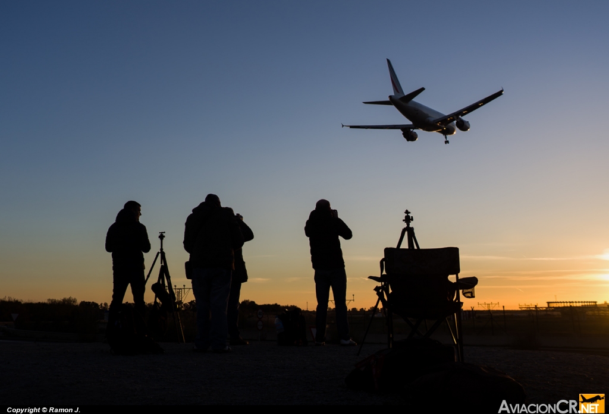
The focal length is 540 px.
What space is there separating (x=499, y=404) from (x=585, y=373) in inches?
87.1

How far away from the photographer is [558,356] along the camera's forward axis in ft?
21.0

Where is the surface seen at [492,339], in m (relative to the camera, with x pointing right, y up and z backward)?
(6.37, -4.50, -18.41)

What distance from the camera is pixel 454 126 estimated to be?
3897cm

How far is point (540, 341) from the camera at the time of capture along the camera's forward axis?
48.9 ft

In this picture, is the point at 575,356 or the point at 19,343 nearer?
the point at 575,356

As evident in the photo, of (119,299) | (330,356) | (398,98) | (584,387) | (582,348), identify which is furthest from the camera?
(398,98)

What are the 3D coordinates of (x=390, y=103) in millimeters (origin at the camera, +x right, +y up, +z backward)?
(7153, 8663, -45156)

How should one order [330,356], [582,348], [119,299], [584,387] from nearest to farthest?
1. [584,387]
2. [330,356]
3. [119,299]
4. [582,348]

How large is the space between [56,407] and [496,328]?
4572cm

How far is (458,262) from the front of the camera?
543 centimetres

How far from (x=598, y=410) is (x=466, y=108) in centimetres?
3579

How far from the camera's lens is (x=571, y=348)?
11.0 m

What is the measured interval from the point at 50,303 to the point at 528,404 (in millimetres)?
35387

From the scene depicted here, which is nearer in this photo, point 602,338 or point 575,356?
point 575,356

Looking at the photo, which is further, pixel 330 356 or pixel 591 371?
pixel 330 356

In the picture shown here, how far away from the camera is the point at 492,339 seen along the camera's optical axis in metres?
18.4

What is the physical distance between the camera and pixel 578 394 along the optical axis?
12.2 ft

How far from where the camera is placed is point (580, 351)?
9992 mm

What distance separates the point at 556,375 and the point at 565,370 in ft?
1.39

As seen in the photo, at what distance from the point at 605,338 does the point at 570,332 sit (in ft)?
60.1

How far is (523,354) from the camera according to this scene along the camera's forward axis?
21.5 ft

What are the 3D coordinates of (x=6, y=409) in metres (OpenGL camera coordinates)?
(-1.73, -1.18, -3.16)
